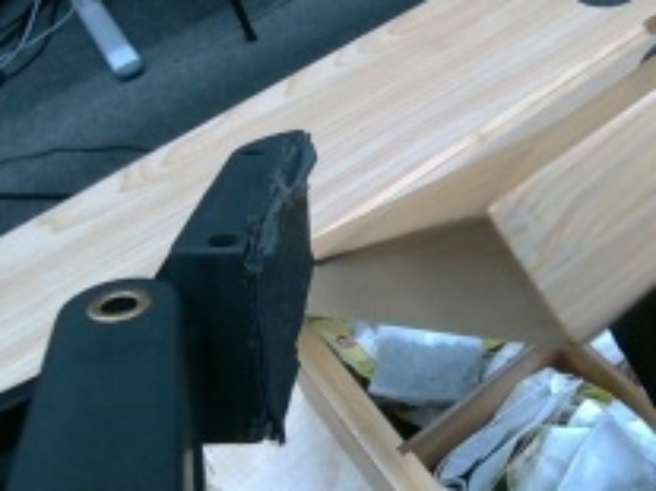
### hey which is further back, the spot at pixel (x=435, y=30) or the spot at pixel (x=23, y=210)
The spot at pixel (x=23, y=210) is the more distant one.

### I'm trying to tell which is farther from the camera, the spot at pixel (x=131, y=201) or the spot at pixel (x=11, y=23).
the spot at pixel (x=11, y=23)

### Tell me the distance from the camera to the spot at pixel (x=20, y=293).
Close to 40.3cm.

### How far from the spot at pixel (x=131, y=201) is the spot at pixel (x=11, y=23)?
Around 180.9cm, point to point.

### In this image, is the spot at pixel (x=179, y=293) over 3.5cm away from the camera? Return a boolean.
True

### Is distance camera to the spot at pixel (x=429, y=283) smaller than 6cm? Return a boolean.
False

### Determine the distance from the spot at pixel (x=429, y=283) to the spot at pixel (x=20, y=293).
Around 36.4cm.

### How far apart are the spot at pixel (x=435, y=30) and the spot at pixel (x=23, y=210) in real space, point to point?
Around 121.9cm, point to point.

